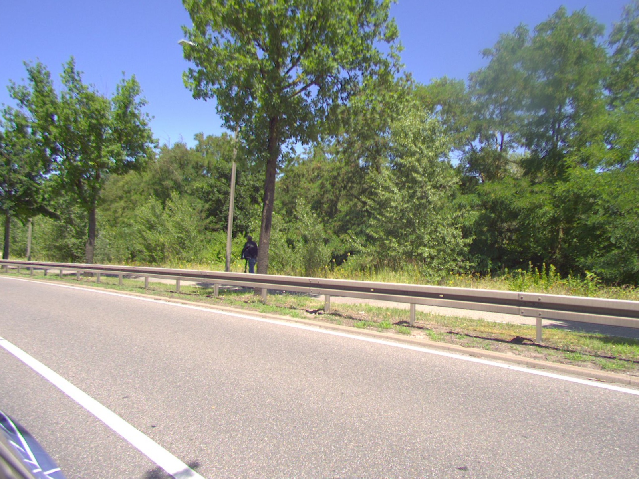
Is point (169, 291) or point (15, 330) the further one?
point (169, 291)

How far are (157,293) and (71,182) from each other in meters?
9.75

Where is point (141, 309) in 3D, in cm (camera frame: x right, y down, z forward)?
(-416, 160, 952)

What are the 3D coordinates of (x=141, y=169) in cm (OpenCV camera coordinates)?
(-771, -298, 1769)

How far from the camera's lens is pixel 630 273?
13.1 metres

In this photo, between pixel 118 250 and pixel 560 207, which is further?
pixel 118 250

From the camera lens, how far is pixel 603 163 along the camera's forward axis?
44.5 ft

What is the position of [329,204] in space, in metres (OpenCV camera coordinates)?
(0.73, -2.46, 28.80)

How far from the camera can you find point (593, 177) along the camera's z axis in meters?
13.0

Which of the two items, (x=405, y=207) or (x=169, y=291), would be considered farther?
(x=405, y=207)

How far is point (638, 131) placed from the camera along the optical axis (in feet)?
40.8

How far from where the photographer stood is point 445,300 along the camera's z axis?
19.7 ft

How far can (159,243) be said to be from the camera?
2941cm

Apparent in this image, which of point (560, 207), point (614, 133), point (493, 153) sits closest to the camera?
point (614, 133)

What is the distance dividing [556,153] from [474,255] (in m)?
5.64

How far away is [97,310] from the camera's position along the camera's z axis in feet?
31.0

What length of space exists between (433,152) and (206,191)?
24.1 meters

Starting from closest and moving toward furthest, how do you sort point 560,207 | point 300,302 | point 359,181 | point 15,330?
point 15,330
point 300,302
point 560,207
point 359,181

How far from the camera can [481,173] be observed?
20.2 m

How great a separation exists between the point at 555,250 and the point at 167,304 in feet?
56.3

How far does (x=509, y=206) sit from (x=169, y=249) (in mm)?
20423

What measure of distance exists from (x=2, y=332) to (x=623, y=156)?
1727 cm

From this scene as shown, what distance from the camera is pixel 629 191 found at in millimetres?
11813
